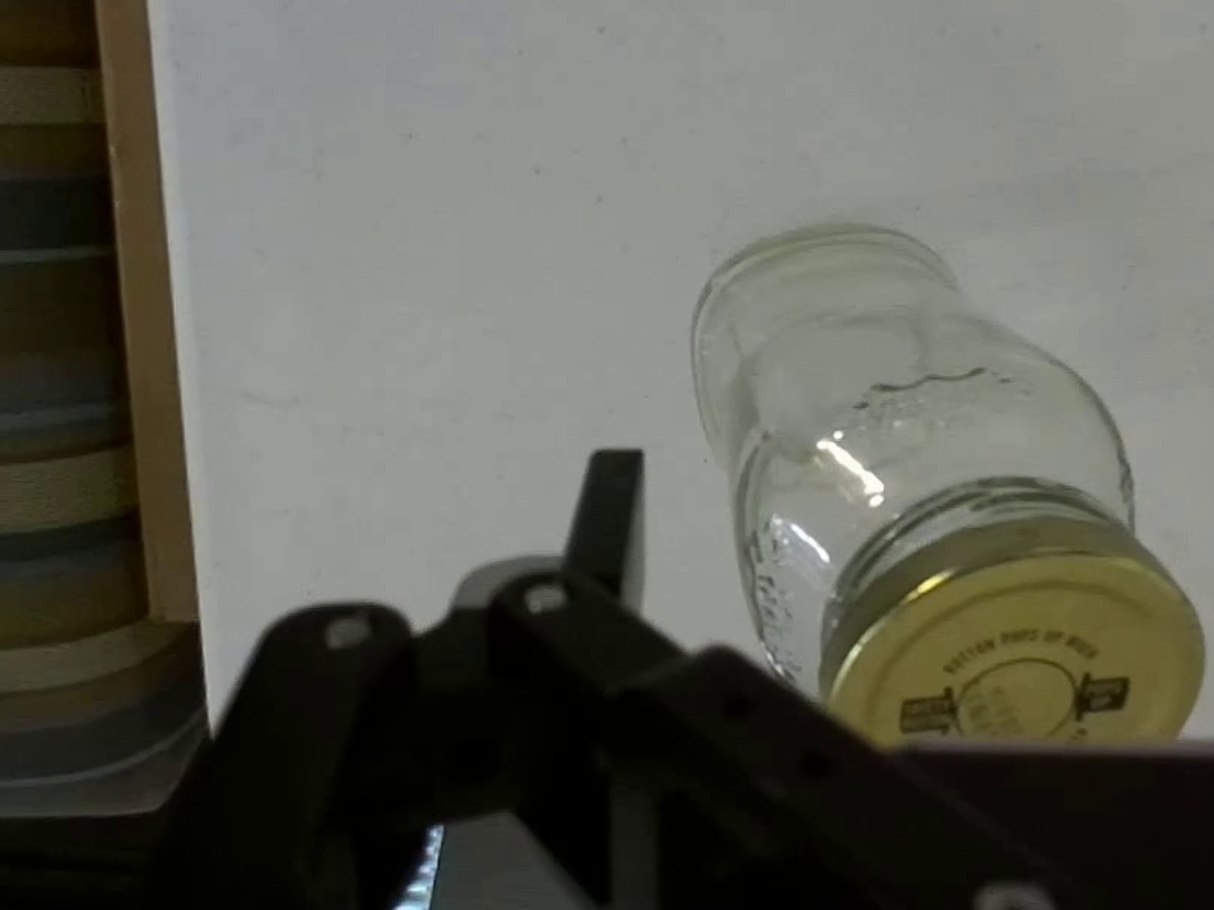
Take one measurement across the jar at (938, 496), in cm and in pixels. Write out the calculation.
Actual size ~ 7.8 cm
Opposite edges: (737, 547), (1123, 450)
Size in the image = sqrt((1123 - 737)**2 + (547 - 450)**2) = 398 px
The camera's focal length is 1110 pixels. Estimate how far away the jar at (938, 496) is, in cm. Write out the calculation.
Depth = focal length * actual size / size in the image = 1110 * 7.8 / 398 = 21.8 cm
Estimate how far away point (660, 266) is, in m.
0.33
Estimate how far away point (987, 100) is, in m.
0.33
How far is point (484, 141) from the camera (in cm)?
31.5
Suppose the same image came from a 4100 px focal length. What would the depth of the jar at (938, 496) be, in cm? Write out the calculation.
Depth = focal length * actual size / size in the image = 4100 * 7.8 / 398 = 80.4 cm
